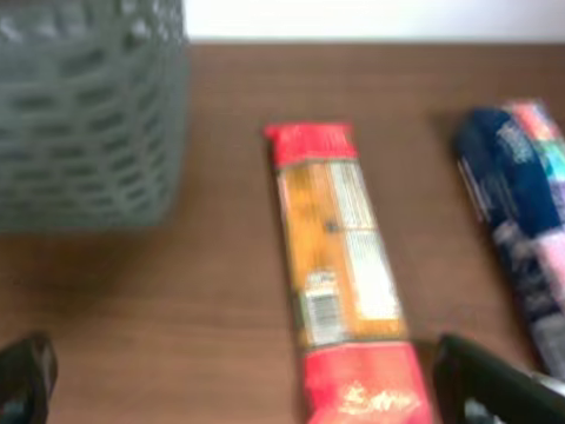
<question>How far is the surface at (510,128) away from the surface at (524,244)?
[A] 6 cm [B] 3 cm [C] 23 cm [D] 11 cm</question>
<answer>D</answer>
<question>depth check: the surface at (367,144) beyond the surface at (77,60)?
[A] No [B] Yes</question>
<answer>B</answer>
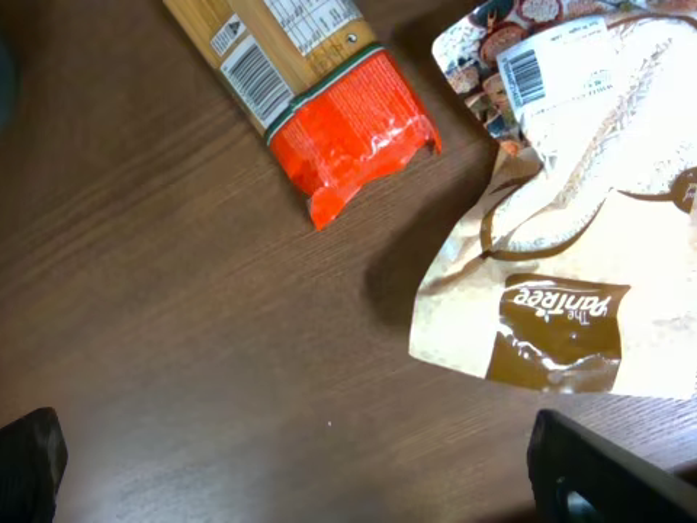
<question>How far is the surface at (402,208) away from the surface at (273,77)?
[A] 19 cm [B] 6 cm [C] 3 cm [D] 11 cm</question>
<answer>D</answer>
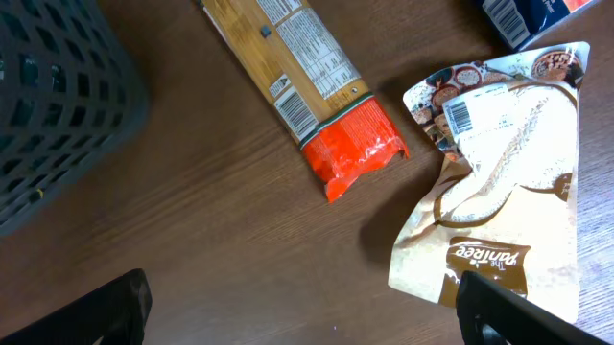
<question>How far is the surface at (224,122) away from the surface at (181,154)?
[A] 14 cm [B] 7 cm [C] 4 cm [D] 10 cm</question>
<answer>B</answer>
